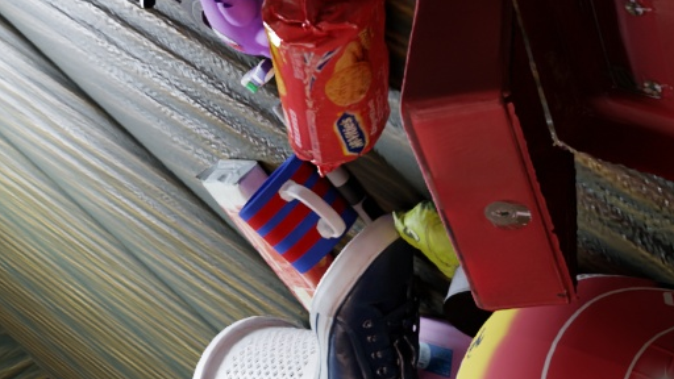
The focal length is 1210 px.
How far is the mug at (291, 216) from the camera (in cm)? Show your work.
Edge pixels: (256, 189), (332, 258)
True span across the line of sight: about 8.7 cm
Span in pixels = sqrt((332 - 256)^2 + (258 - 189)^2) = 103 px
Distance = focal length * true span / span in pixels = 1210 * 8.7 / 103 = 102.2 cm
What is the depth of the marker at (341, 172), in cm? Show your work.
Edge pixels: (278, 103), (376, 219)
True span across the line of sight: about 12.7 cm
Span in pixels = sqrt((376 - 278)^2 + (219 - 103)^2) = 152 px
Distance = focal length * true span / span in pixels = 1210 * 12.7 / 152 = 101.1 cm
